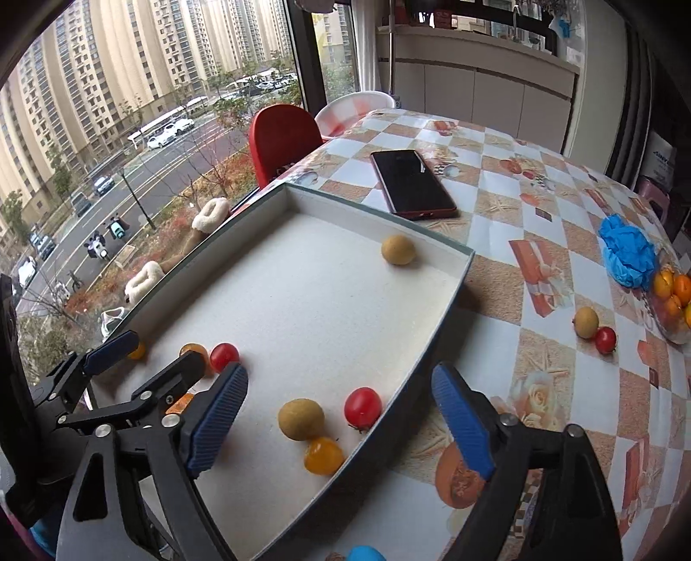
The camera sees the spot at x=389, y=342 at a depth of 0.183 m.
The camera sees the spot at x=518, y=127 at a depth of 1.014 m.
The camera sees the spot at x=344, y=459 at a depth of 0.129 m.
The camera sees the spot at x=203, y=311 at a depth of 0.215 m.
The camera sees the spot at x=481, y=230 at a depth of 0.245 m.
The camera sees the spot at x=500, y=384 at a depth of 0.153 m.
The distance from the camera to the spot at x=217, y=254 is 0.240 m.
